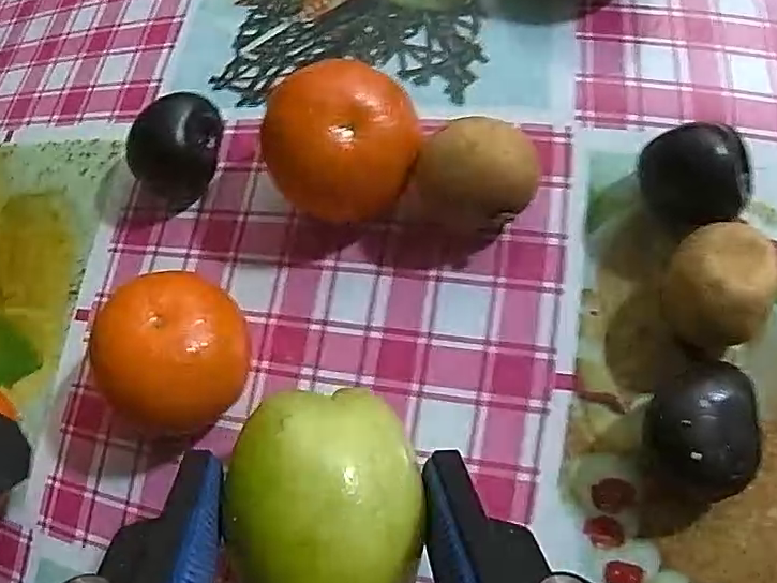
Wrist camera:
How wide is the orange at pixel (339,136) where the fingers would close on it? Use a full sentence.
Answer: A gripper closing on the orange at pixel (339,136) needs an opening of about 3.4 cm.
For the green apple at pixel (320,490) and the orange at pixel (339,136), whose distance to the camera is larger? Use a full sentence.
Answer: Measured from the camera, the farther of the green apple at pixel (320,490) and the orange at pixel (339,136) is the orange.
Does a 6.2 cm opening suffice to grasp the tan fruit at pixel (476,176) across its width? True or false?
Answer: True
